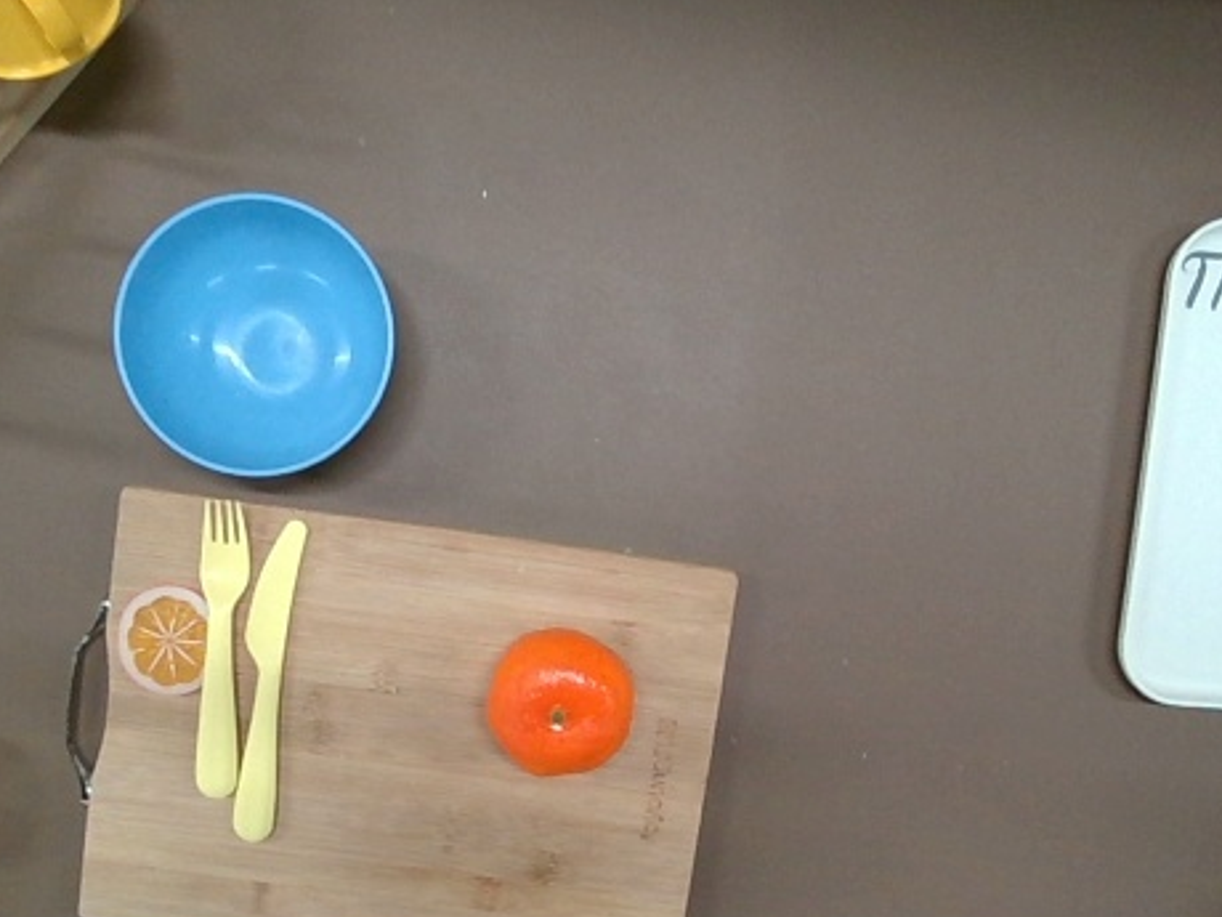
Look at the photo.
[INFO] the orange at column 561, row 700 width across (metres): 0.072
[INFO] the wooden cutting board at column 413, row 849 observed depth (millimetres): 562
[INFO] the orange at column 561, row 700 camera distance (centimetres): 49.9
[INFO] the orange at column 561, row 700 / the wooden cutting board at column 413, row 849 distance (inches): 5.3
